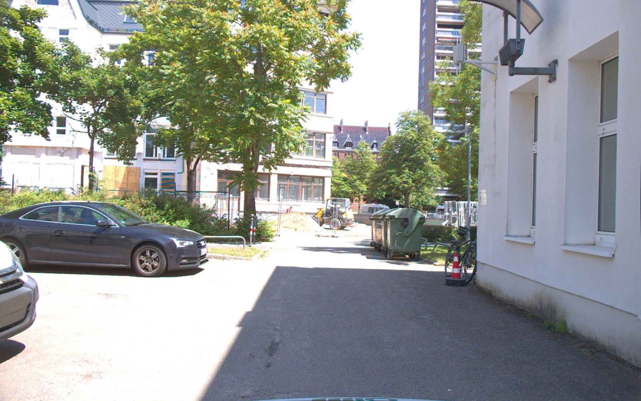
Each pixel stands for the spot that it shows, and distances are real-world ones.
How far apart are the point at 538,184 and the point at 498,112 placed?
6.91ft

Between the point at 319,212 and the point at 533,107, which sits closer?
the point at 533,107

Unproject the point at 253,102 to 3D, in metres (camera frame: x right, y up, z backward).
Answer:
(-2.61, 3.30, -19.59)

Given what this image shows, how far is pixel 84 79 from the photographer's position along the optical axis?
64.1 feet

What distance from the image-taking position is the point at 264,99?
19.2 metres

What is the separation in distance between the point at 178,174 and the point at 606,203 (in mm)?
49594

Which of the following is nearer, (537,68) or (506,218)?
(537,68)

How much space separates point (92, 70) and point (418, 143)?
4584 centimetres

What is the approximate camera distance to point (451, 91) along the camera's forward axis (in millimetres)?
22733

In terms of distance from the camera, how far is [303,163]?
5236 cm

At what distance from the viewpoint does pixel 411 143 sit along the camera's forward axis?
6377 centimetres

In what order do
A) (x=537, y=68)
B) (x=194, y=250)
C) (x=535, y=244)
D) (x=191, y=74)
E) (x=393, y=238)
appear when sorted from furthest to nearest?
(x=191, y=74) → (x=393, y=238) → (x=194, y=250) → (x=535, y=244) → (x=537, y=68)

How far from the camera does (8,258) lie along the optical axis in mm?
5292

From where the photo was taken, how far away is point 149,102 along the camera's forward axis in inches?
840

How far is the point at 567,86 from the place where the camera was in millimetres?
6884

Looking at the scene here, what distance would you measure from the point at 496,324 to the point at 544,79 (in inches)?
130

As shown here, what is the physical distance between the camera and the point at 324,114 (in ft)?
175

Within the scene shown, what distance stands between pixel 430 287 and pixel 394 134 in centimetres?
5203

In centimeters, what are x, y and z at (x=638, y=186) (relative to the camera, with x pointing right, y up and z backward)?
(310, 10, -535)

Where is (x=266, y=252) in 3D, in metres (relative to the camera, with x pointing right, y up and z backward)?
(-1.83, -1.61, -16.62)

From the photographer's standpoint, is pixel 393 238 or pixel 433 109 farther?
pixel 433 109

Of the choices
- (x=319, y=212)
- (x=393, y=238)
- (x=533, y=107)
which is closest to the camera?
(x=533, y=107)

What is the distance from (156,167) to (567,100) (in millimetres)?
50039
